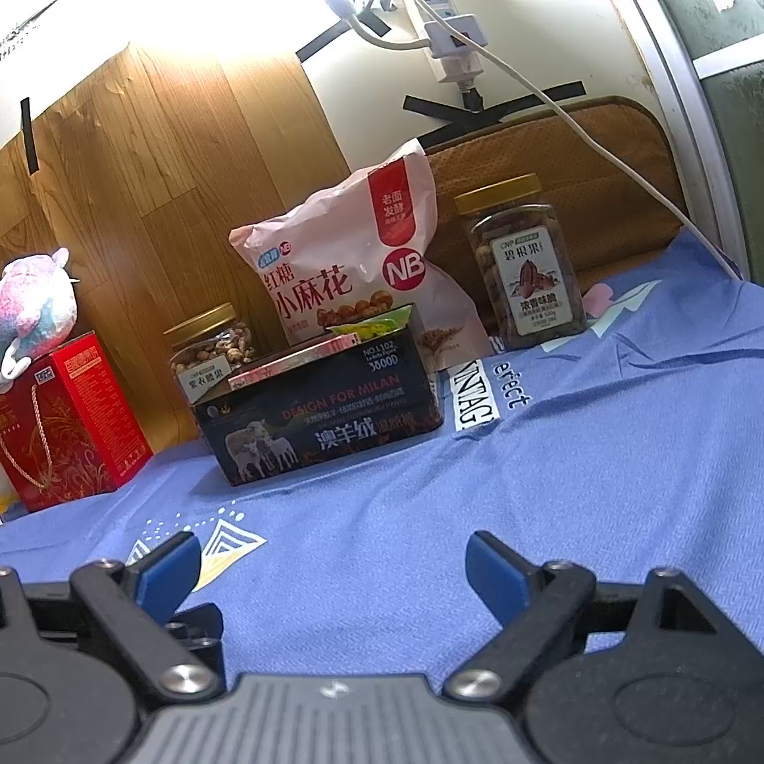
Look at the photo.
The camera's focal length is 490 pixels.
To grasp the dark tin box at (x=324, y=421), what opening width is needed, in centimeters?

approximately 10.4 cm

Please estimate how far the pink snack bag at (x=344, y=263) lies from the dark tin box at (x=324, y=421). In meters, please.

approximately 0.181 m

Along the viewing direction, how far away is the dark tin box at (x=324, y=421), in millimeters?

approximately 399 mm

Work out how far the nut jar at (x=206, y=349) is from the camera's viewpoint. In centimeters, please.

approximately 53.8 cm

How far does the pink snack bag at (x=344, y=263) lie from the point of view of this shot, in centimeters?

approximately 48.2 cm

